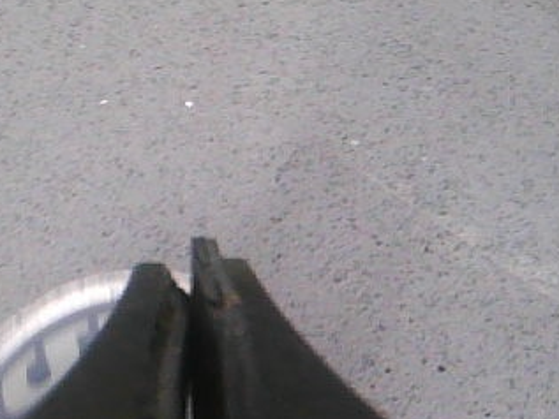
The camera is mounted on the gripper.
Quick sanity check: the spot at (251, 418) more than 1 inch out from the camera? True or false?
true
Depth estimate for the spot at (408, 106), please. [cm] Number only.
46.0
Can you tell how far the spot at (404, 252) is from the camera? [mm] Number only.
420
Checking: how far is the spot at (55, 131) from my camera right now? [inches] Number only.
17.1
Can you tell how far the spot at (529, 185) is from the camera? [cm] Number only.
44.3
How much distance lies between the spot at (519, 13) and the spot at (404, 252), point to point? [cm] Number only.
17.0
